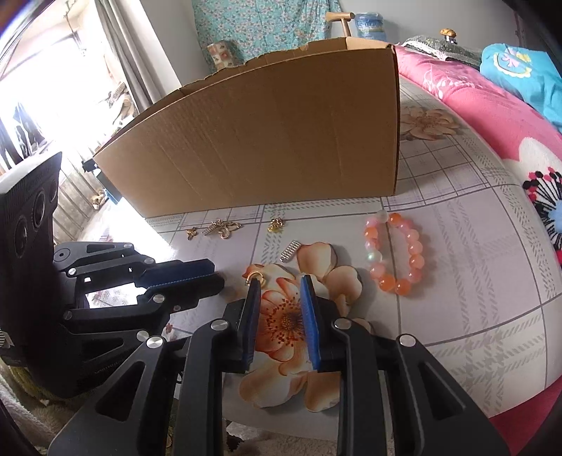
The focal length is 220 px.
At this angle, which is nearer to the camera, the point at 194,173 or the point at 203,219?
the point at 194,173

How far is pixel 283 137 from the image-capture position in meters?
0.13

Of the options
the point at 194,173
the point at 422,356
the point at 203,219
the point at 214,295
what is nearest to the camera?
the point at 422,356

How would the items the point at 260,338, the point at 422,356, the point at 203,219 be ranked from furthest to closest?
the point at 203,219
the point at 260,338
the point at 422,356

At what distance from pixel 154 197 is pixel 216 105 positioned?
0.470ft

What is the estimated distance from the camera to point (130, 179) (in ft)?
0.62

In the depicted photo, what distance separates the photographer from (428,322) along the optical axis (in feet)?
0.29

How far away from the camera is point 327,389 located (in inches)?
3.52

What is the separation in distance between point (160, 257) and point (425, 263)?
0.23 meters

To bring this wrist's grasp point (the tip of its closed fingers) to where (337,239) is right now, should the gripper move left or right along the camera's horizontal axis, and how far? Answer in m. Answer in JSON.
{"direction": "right", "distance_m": 0.040}

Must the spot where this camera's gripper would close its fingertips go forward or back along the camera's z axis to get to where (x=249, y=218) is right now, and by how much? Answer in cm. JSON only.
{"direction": "forward", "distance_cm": 5.8}

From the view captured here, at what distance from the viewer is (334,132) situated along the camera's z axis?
0.12 m

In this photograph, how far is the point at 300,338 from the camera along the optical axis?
11.3 centimetres

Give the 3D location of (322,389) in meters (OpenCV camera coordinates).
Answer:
(0.023, 0.083, 0.090)

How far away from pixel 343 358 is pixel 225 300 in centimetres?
9.9

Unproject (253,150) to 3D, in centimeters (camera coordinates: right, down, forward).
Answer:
(-1.7, -5.7, 14.3)

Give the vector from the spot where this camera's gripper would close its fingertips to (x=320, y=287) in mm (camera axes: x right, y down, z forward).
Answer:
(25, -2, 0)

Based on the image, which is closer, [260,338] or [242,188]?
[260,338]

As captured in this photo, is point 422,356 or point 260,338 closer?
point 422,356

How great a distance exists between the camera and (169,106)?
0.377ft

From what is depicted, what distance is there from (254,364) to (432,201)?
16.6cm

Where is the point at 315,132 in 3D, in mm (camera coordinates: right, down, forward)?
(23, -62, 123)

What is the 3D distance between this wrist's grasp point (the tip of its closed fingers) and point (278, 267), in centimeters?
2.3

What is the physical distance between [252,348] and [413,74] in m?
0.56

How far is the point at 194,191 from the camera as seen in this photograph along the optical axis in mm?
191

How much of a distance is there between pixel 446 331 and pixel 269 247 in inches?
5.25

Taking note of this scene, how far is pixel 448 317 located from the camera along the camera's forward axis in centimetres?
8.4
